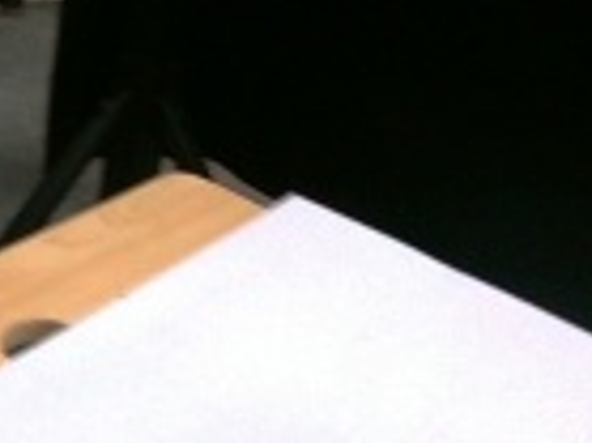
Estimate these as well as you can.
The distance between the camera and the spot at pixel (278, 394) comes out to 0.497 m.
In this image, the depth of the spot at pixel (6, 48) is roughly 2.464 m.
From the viewpoint of this photo, the spot at pixel (551, 138) is 1.313 m away.
The spot at pixel (504, 189) appears at a camera distance of 1.370 m.
The spot at pixel (219, 274) lies at roughly 0.584 m from the camera.
The spot at pixel (100, 266) appears at a camera distance of 0.589 m.
The distance between the lens and the spot at pixel (6, 283) is 0.548 m.
The Euclidean distance from the spot at pixel (504, 189) to the spot at pixel (100, 266) measures 0.880 m.
